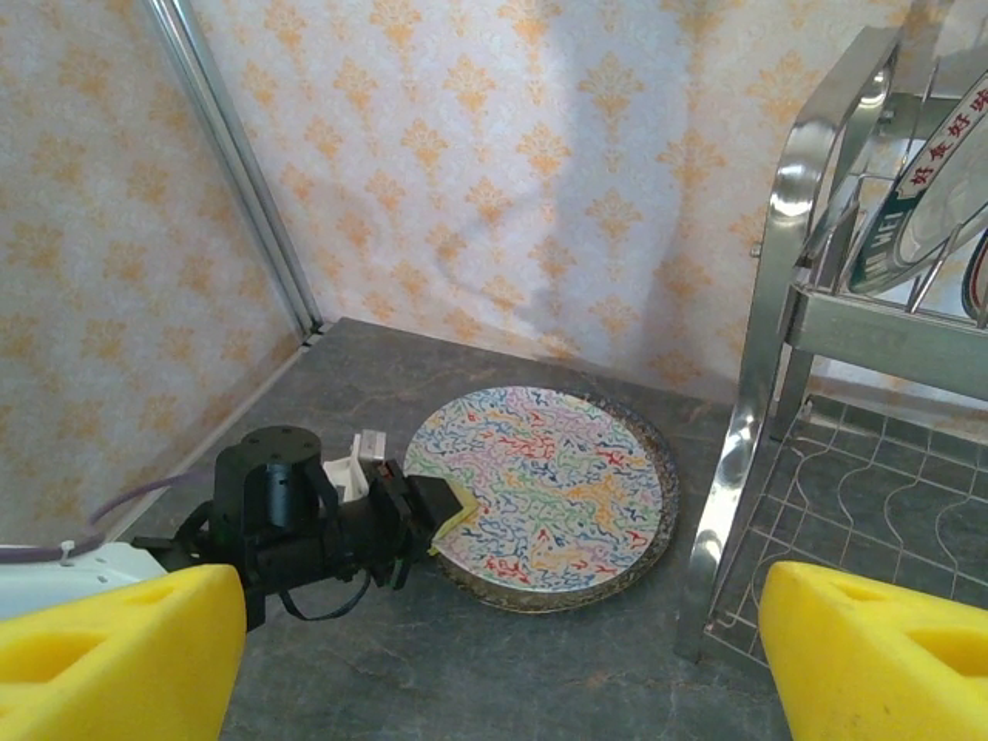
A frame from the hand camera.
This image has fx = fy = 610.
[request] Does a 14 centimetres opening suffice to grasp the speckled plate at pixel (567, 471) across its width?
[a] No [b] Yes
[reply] a
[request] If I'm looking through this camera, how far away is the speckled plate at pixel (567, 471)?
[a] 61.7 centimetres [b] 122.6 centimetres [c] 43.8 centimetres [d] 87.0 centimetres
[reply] a
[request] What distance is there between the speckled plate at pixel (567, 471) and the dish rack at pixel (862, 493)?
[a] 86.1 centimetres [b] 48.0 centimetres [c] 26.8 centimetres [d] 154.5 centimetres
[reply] c
